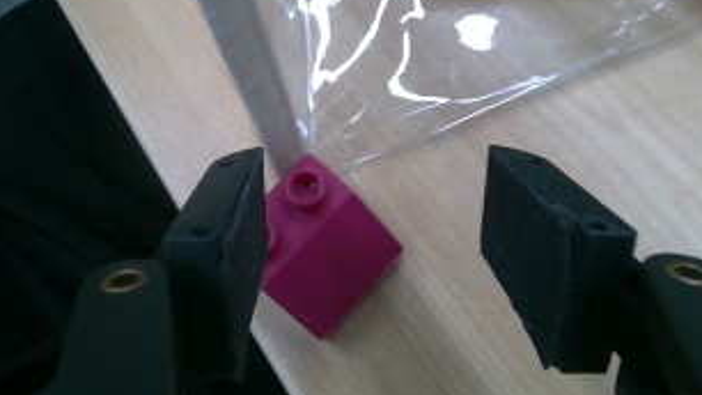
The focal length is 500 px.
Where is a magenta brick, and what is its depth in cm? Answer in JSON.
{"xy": [333, 246], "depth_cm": 12.1}
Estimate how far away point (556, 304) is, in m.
0.07
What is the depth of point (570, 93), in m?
0.15
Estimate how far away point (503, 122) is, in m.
0.15
